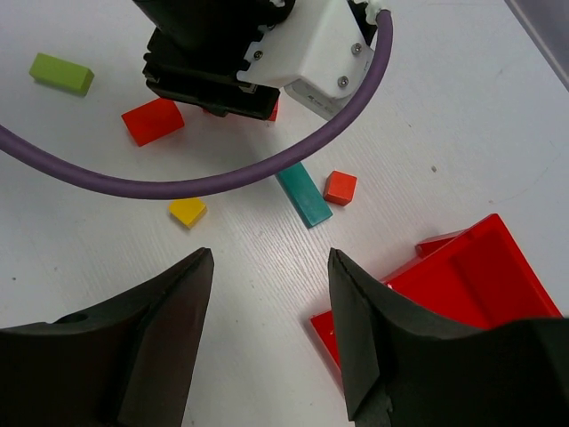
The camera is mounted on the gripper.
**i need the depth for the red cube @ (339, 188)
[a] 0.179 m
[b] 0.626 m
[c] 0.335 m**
[c] 0.335 m

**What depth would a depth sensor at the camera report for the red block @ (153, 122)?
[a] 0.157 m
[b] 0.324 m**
[b] 0.324 m

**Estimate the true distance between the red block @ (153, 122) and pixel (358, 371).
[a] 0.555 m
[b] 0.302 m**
[b] 0.302 m

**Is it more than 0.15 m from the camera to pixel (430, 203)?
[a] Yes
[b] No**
[a] Yes

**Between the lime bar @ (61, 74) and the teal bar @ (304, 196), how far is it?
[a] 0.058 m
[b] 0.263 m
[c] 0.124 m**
[b] 0.263 m

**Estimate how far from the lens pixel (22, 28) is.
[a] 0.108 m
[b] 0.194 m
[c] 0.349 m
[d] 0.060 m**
[c] 0.349 m

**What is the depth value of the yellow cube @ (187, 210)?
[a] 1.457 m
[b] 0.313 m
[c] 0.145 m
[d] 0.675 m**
[b] 0.313 m

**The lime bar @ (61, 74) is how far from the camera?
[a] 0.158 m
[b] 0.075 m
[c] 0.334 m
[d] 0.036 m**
[c] 0.334 m

